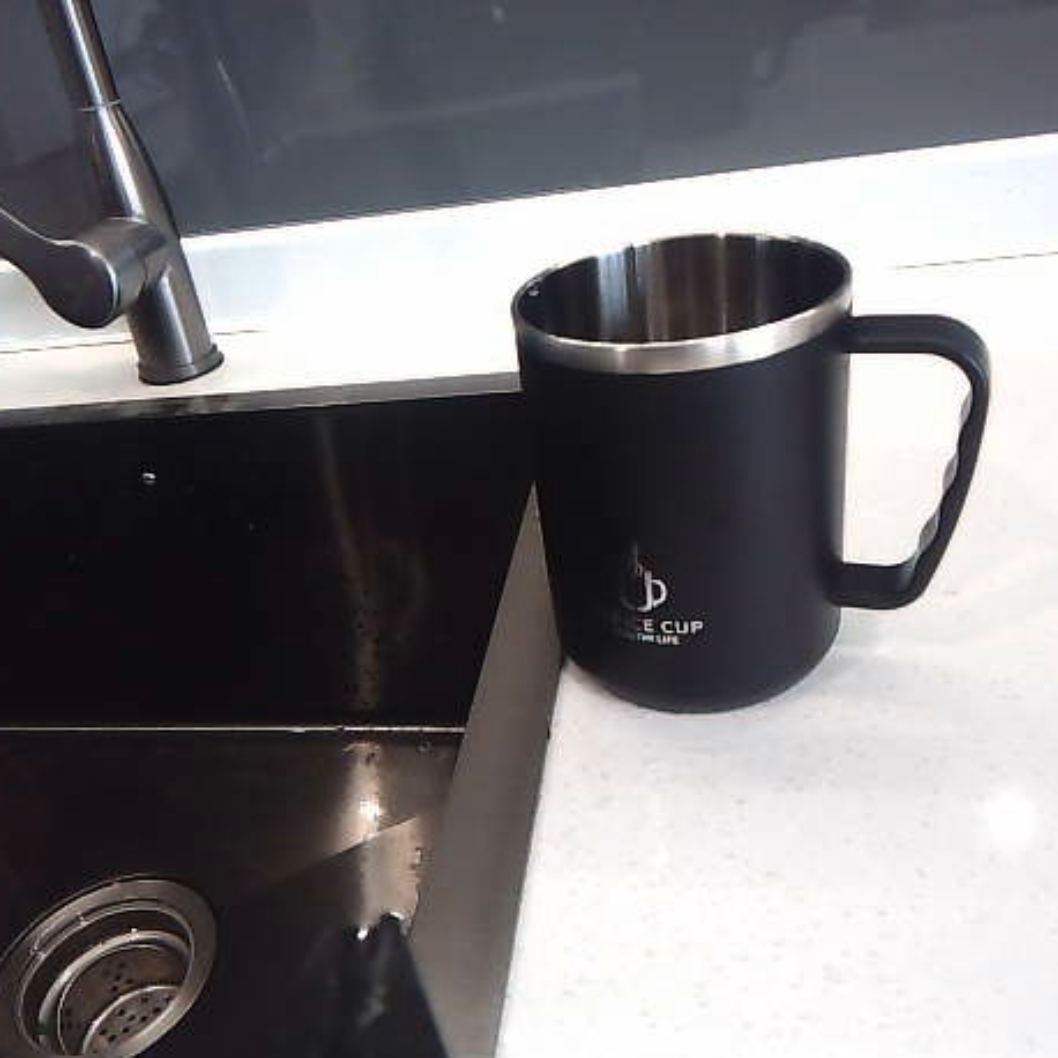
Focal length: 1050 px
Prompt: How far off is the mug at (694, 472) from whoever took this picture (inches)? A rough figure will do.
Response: 10 in.

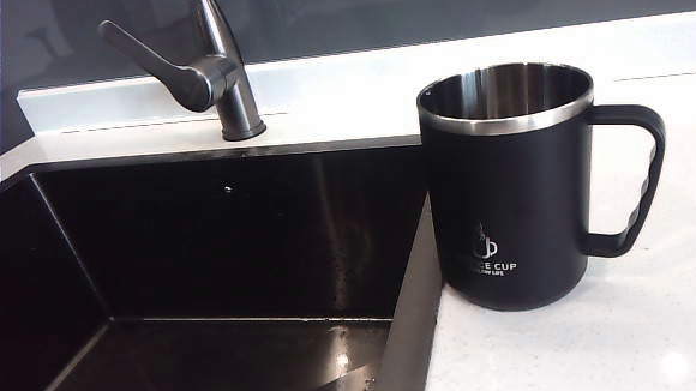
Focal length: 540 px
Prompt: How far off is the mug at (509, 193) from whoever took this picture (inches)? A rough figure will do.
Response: 10 in.

